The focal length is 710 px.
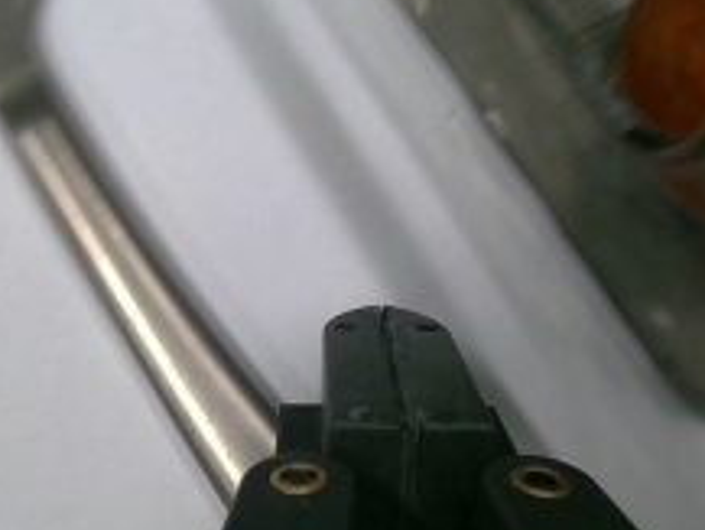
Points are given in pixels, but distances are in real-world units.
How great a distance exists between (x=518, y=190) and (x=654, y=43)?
3.3cm

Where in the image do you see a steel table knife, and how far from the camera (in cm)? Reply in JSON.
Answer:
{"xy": [108, 248], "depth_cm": 11.8}

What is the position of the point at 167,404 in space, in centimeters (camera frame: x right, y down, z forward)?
(-2.9, 2.2, 10.9)

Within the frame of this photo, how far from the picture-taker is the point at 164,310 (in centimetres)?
11.5

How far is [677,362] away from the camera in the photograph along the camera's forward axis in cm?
11.0

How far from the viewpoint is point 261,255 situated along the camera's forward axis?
119mm

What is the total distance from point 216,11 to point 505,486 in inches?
4.20

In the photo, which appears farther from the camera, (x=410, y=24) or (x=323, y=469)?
(x=410, y=24)

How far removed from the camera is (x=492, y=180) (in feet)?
0.412

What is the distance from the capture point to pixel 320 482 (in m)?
0.065

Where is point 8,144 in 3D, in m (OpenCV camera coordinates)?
(-0.062, -0.022, 0.125)

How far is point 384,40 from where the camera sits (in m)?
0.135

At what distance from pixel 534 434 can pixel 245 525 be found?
0.210ft

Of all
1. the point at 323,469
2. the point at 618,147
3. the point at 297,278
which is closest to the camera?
the point at 323,469

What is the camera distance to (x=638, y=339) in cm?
11.5

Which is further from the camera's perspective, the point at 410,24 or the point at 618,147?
the point at 410,24

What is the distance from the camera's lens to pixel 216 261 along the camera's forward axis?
118mm

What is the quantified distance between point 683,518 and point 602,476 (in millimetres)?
13
